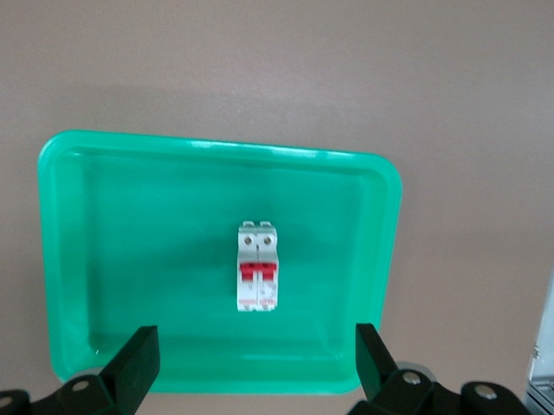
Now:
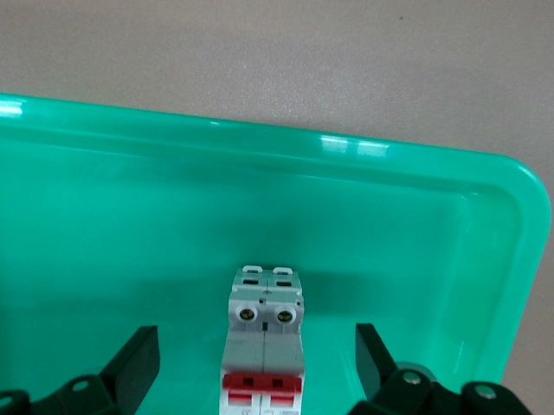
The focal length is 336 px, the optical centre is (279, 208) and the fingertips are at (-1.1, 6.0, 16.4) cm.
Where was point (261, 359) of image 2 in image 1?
[257, 258]
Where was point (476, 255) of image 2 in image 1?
[370, 208]
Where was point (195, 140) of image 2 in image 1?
[216, 152]
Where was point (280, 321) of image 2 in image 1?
[265, 243]
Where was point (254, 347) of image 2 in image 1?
[253, 255]
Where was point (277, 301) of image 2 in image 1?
[263, 233]
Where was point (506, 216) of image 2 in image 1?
[381, 186]
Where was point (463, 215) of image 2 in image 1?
[363, 187]
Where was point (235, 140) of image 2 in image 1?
[237, 151]
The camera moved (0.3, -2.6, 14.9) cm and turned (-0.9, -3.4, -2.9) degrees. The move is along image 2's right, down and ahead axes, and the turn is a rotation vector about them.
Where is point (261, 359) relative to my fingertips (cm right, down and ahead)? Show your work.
Match in image 1: (257, 258)
Lens distortion: small
Corrected for the turn = (257, 258) rotated by (0.9, 3.4, 2.9) degrees = (275, 252)
Parallax in y = 252 - 359 = -107 px
Pixels from centre = 252 - 208 = 44 px
Depth = (focal length * move down - pixels from centre * move ahead) / parallax = (336 * (-2.6) - 44 * 14.9) / (-107) = (-873.6 - 655.6) / (-107) = -1529.2 / (-107) = 14.3 cm
Right of the camera = (x - centre x) * depth / focal length = (261 - 279) * 14.3 / 336 = -0.8 cm
Down from the camera = (y - centre y) * depth / focal length = (359 - 208) * 14.3 / 336 = 6.4 cm
From the fingertips = (right, down, depth) - fingertips = (-0.8, 6.4, 14.3) - (-1.1, 6.0, 16.4) = (0.3, 0.4, -2.1) cm
Would closing now pinch that exact spot? yes
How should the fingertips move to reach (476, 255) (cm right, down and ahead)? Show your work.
Match in image 1: (370, 208)
Lens distortion: small
Corrected for the turn = (370, 208) rotated by (0.9, 3.4, 2.9) degrees = (392, 208)
Parallax in x = 392 - 476 = -84 px
Pixels from centre = 392 - 279 = 113 px
Depth = (focal length * move right - pixels from centre * move ahead) / parallax = (336 * 0.3 - 113 * 14.9) / (-84) = (100.8 - 1683.7) / (-84) = -1582.9 / (-84) = 18.8 cm
Right of the camera ~ 11.2 cm
Down from the camera ~ 2.6 cm
From the fingertips = (right, down, depth) - fingertips = (11.2, 2.6, 18.8) - (-1.1, 6.0, 16.4) = (12.3, -3.4, 2.4) cm
Would closing now pinch that exact spot? no
